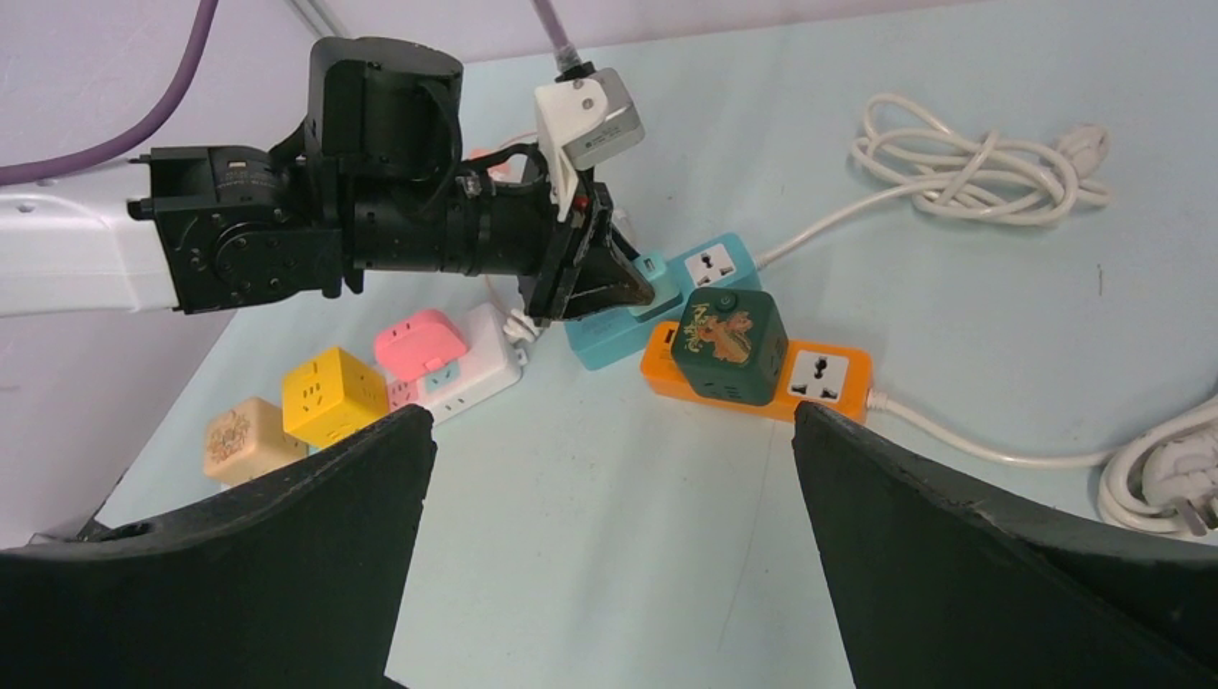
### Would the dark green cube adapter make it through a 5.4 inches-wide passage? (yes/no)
Yes

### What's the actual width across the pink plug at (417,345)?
About 3 inches.

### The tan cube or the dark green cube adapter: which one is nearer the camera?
That would be the dark green cube adapter.

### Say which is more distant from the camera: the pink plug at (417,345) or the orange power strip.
Looks like the pink plug.

